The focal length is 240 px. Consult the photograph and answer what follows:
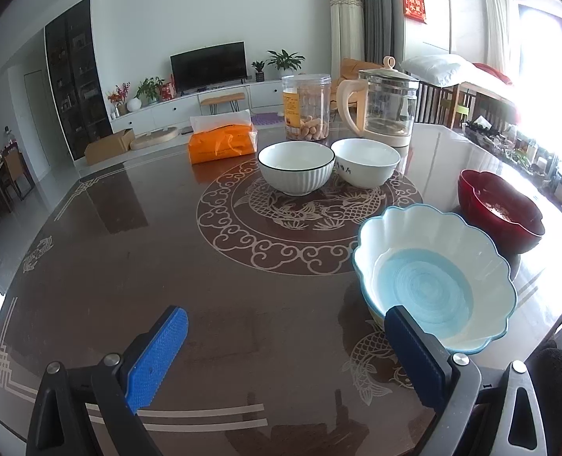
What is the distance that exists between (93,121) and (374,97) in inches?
131.00

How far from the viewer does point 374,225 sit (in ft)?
0.770

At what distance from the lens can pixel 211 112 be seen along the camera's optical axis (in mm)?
2507

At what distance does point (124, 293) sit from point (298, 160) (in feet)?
1.058

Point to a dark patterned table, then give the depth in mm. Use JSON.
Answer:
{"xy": [124, 283], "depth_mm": 254}

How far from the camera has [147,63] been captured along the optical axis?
2.075m

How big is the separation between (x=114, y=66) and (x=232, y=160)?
3081 mm

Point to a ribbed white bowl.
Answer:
(296, 165)

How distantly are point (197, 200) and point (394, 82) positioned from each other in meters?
0.477

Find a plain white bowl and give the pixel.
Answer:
(365, 162)

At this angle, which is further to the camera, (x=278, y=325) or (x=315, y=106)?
(x=315, y=106)

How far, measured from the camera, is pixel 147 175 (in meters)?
0.486

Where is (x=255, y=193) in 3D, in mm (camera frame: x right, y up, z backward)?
(-41, 56, -385)

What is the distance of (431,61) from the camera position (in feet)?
4.409

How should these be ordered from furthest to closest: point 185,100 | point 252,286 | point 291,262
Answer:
point 185,100 > point 291,262 > point 252,286

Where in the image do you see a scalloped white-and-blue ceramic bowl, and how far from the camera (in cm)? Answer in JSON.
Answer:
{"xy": [431, 279], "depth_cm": 22.1}

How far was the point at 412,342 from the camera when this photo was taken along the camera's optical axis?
0.079 m

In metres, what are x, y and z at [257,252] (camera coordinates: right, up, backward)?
(-0.028, -0.029, -0.284)

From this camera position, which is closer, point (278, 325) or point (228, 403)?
point (228, 403)

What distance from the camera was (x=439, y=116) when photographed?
1.779m

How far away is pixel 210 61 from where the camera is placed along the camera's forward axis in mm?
2246
